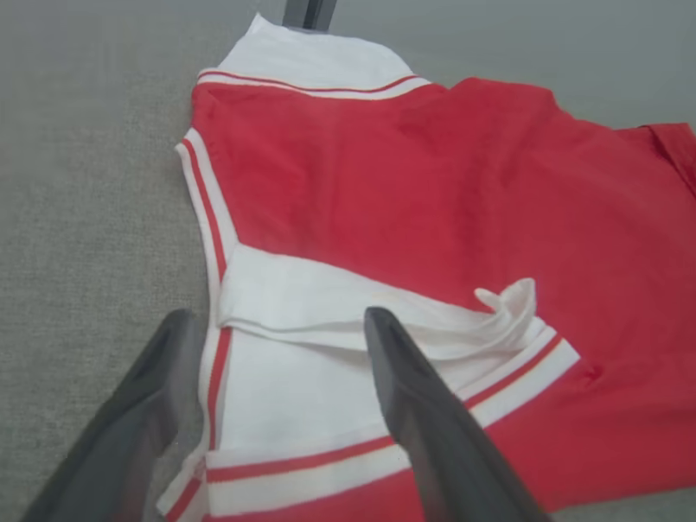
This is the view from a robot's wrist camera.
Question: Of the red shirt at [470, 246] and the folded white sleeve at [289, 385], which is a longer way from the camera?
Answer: red shirt

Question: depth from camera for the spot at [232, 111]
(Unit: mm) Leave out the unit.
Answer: 228

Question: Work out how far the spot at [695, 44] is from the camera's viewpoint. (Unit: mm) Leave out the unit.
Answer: 787

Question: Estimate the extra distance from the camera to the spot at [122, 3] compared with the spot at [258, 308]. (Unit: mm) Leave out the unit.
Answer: 157

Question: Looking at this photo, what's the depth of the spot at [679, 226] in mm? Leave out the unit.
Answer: 301

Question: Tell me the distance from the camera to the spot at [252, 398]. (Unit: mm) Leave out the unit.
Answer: 136

